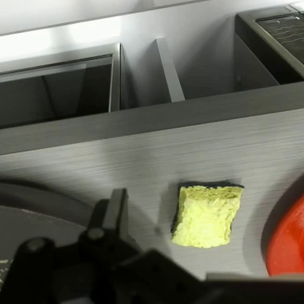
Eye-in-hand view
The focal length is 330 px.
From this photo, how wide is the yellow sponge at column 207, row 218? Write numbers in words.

Fifty millimetres

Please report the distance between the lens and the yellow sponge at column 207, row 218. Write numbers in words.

Two hundred eighty-one millimetres

